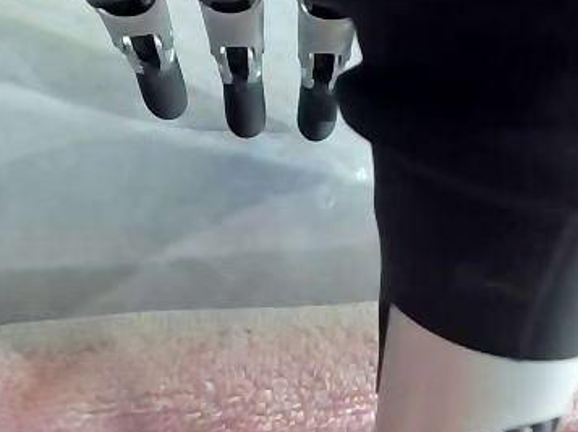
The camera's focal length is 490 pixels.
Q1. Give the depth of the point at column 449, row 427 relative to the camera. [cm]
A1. ~6.9 cm

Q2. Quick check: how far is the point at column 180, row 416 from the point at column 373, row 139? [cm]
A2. ~9.8 cm

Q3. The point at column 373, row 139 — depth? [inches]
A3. ~2.5 in

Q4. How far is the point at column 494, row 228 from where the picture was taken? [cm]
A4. ~5.6 cm

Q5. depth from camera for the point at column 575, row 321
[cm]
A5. ~5.9 cm

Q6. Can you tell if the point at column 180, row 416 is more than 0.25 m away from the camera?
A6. no

